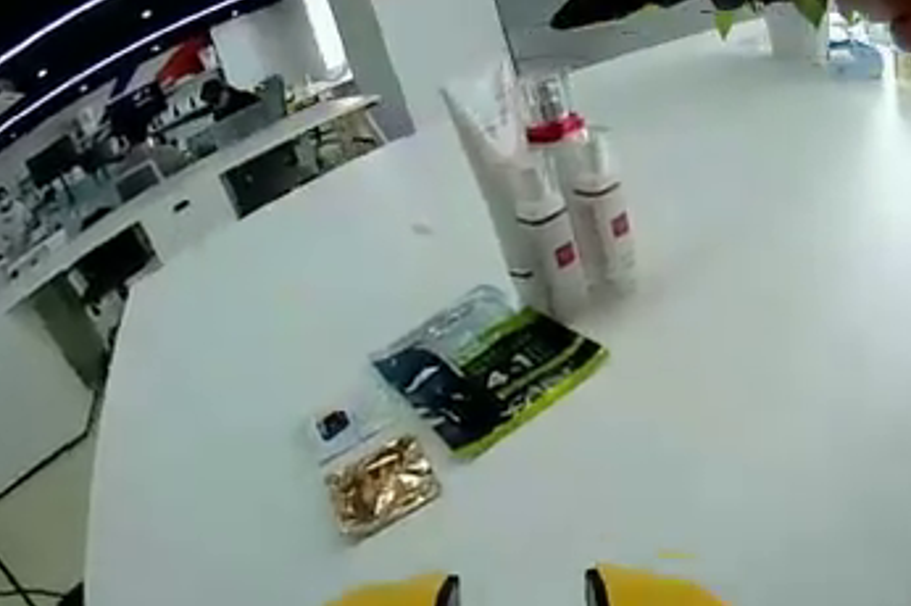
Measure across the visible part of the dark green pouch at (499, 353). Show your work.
Real size ≈ 11.5 cm
Opposite edges: (417, 411), (551, 318)
Size in pixels = √((551 - 417)² + (411 - 318)²) = 163 px
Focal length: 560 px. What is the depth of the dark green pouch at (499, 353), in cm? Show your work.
Distance from the camera = focal length × real size / size in pixels = 560 × 11.5 / 163 = 39.5 cm
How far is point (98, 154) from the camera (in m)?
3.699
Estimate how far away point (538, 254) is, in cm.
37.5
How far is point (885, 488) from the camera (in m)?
0.211
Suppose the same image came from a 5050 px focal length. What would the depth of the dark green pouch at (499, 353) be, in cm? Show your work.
Distance from the camera = focal length × real size / size in pixels = 5050 × 11.5 / 163 = 356.3 cm
